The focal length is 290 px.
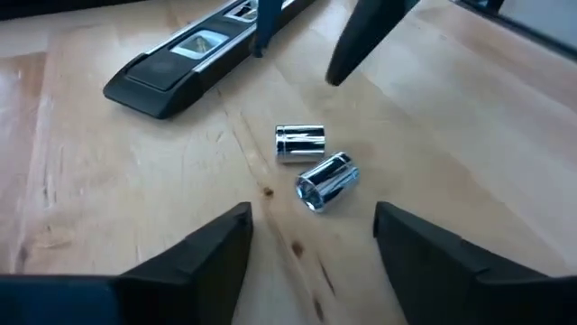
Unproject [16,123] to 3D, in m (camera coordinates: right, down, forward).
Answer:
(-0.139, -0.021, 0.147)

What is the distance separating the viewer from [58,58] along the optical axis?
186 millimetres

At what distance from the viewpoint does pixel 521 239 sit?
109 millimetres

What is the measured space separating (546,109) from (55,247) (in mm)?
242

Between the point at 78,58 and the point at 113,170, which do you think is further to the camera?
the point at 78,58

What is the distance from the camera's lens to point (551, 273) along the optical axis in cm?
10.1

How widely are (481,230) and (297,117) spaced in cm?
9.5

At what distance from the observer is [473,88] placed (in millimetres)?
172

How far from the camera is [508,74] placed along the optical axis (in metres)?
0.182

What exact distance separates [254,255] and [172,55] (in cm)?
12.2

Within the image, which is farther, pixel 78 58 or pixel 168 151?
pixel 78 58

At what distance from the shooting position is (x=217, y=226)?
8.2 centimetres

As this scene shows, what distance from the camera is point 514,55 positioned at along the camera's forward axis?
0.647ft

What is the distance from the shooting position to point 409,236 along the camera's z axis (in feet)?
0.265

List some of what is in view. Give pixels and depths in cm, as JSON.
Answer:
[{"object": "smooth wooden table", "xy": [109, 199], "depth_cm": 11.9}]

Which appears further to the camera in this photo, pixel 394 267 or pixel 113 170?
pixel 113 170

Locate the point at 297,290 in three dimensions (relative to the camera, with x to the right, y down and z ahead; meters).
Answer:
(0.002, 0.042, 0.097)

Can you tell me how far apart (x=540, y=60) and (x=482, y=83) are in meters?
0.057
